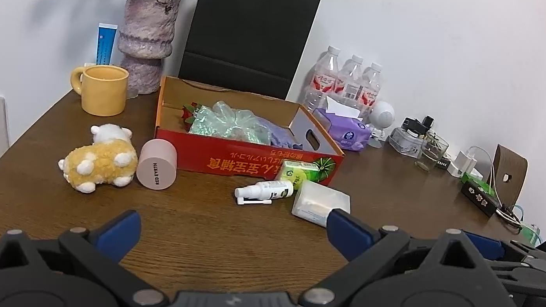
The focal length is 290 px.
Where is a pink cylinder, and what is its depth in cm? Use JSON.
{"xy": [158, 157], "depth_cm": 37.4}
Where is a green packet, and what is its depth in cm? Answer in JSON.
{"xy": [292, 171], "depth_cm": 46.5}
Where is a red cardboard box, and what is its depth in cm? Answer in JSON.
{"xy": [212, 155], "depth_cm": 44.5}
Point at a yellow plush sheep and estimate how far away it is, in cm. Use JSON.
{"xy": [110, 160], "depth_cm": 35.0}
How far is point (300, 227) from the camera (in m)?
0.41
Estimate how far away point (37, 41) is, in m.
0.67
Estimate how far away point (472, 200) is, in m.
0.66
